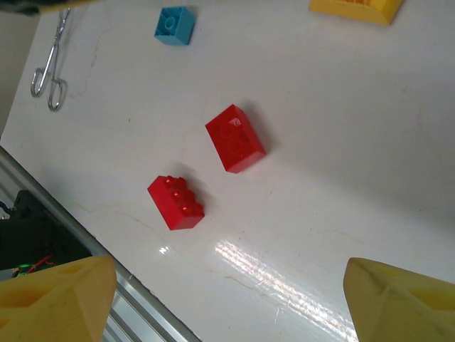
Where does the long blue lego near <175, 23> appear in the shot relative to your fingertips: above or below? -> In the shot, the long blue lego near <175, 23> is above the fingertips.
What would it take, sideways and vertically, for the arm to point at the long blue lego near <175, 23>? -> Move 0.054 m left and 0.079 m up.
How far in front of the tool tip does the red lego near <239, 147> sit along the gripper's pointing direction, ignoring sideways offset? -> The red lego near <239, 147> is 0.142 m ahead.
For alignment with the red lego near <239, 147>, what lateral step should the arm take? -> Probably 0.008 m right.
